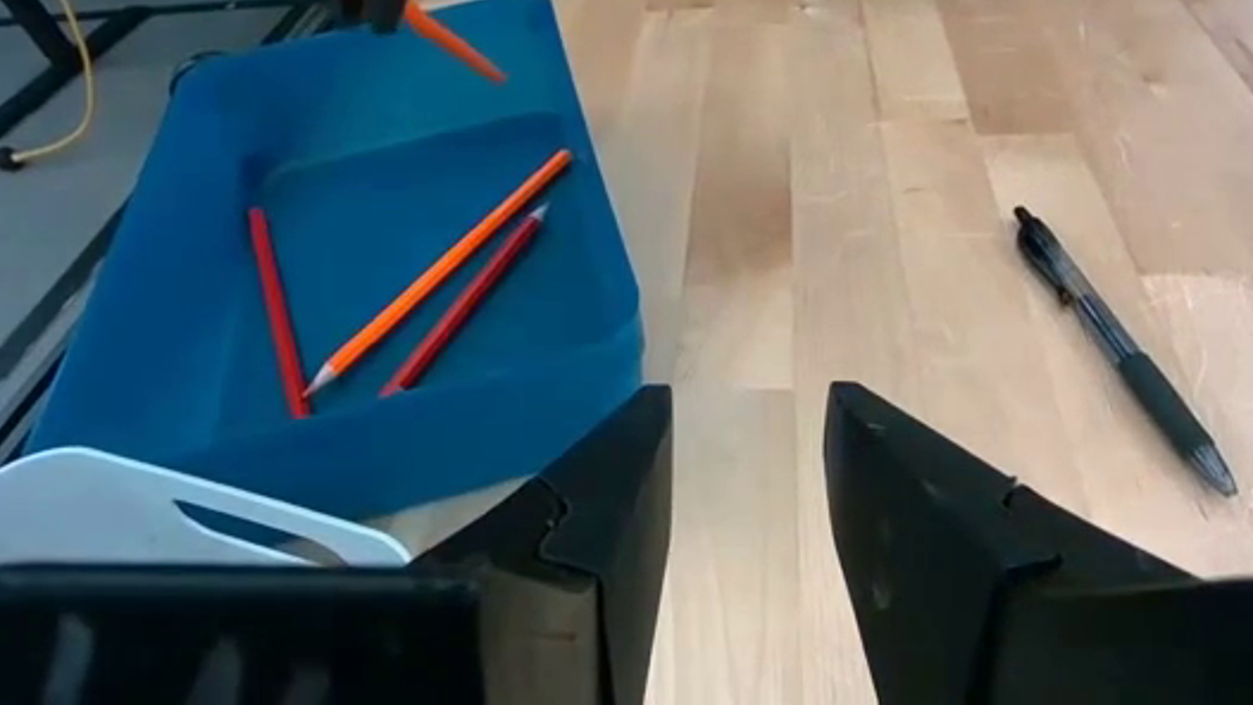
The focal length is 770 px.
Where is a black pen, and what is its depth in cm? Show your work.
Location: (1039, 244)
Endpoints: (1015, 214), (1233, 494)
Size in the image = √((1233 - 1015)² + (494 - 214)²) = 355 px
Physical size ≈ 13.5 cm
Distance from the camera = focal length · physical size / size in the image = 770 · 13.5 / 355 = 29.3 cm
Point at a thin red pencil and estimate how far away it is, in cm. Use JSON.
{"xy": [515, 244], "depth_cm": 35.3}
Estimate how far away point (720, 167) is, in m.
0.389
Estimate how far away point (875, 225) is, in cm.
35.0
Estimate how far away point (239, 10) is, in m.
2.547
